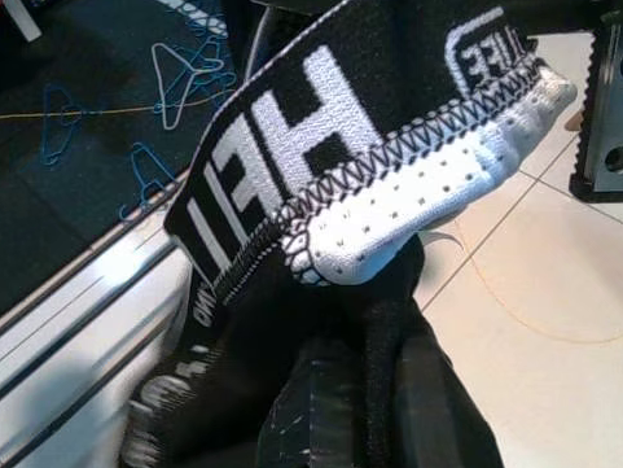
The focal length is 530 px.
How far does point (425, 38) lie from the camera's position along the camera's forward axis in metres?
0.074

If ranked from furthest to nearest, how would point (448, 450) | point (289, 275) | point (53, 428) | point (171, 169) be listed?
point (171, 169) > point (53, 428) > point (289, 275) > point (448, 450)

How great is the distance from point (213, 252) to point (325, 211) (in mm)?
36

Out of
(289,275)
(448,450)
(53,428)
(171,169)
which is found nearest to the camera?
(448,450)

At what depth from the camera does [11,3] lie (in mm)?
1309

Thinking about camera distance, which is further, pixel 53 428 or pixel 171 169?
pixel 171 169

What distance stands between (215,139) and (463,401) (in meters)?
0.060

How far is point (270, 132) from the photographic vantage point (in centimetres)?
8.4

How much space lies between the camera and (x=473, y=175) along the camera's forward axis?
0.243 feet

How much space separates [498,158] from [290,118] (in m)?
0.031

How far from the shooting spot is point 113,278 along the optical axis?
95.7cm

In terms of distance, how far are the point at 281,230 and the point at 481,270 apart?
2.845ft

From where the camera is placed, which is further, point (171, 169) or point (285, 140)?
point (171, 169)

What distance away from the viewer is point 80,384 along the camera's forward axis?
848mm

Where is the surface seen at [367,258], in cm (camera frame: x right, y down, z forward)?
(0.8, 0.4, 7.6)

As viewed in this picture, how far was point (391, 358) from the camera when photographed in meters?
0.077

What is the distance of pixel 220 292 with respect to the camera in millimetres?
107

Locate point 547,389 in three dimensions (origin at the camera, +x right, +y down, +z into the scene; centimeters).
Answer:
(35.1, 23.2, 77.9)

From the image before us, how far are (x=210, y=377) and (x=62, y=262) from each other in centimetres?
98.4

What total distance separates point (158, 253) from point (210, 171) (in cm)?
91.9

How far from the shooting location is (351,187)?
0.078m

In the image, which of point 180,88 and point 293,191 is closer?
point 293,191

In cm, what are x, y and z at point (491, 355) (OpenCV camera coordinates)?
(28.0, 19.0, 81.8)
